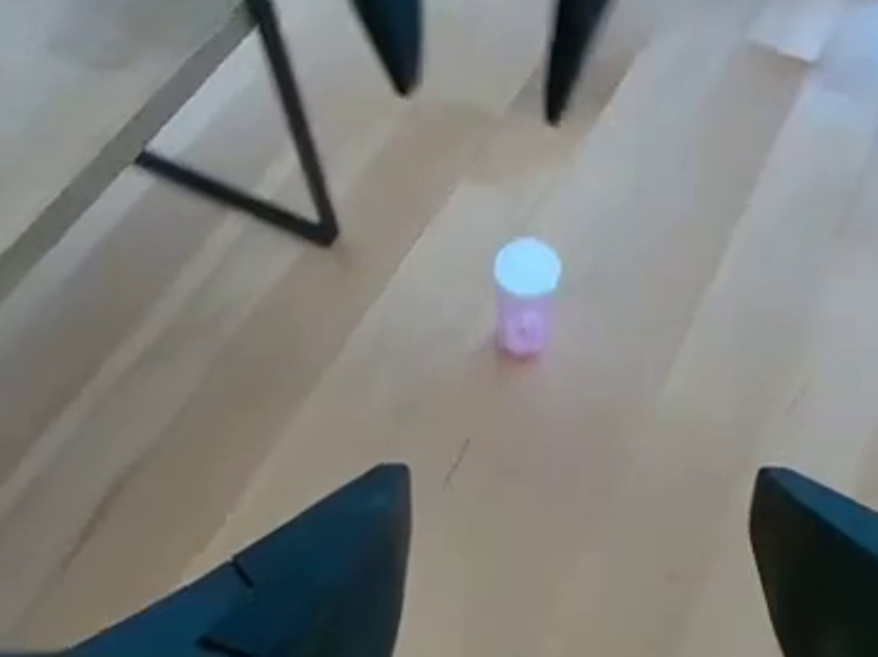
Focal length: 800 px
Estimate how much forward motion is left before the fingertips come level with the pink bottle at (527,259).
22.7 cm
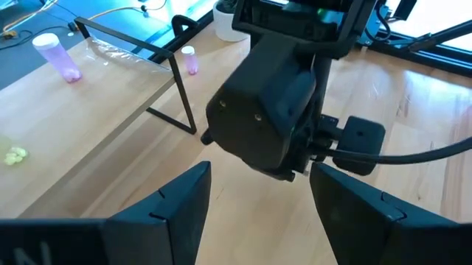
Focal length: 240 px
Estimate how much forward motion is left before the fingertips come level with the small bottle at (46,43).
21.6 cm
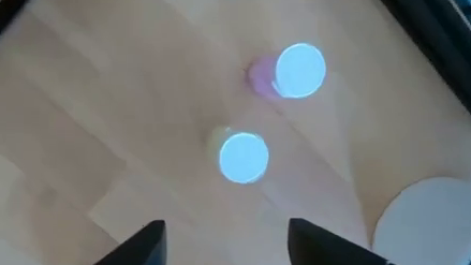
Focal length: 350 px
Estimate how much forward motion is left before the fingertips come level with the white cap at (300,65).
8.4 cm
